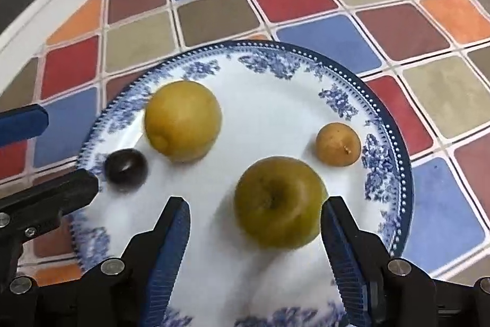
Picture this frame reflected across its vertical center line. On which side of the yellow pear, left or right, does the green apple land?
Left
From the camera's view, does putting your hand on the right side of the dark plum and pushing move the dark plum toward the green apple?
No
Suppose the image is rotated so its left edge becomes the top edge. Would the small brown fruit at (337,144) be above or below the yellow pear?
Below
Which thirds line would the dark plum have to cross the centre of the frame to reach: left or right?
Right
